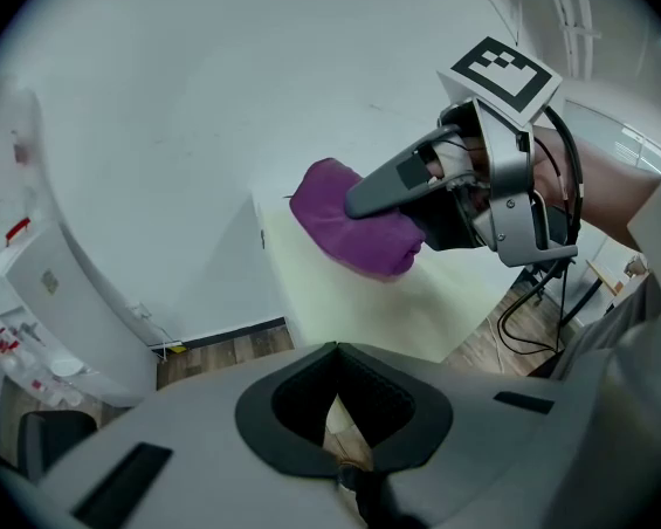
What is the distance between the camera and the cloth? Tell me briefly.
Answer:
Depth: 15.2 cm.
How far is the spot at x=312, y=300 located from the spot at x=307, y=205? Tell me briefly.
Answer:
About 9.7 cm.
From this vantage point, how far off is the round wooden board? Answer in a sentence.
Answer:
I can't answer that: there isn't a round wooden board in the photo.
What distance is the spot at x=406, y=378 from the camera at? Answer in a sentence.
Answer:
The spot at x=406, y=378 sits about 6.5 cm away.
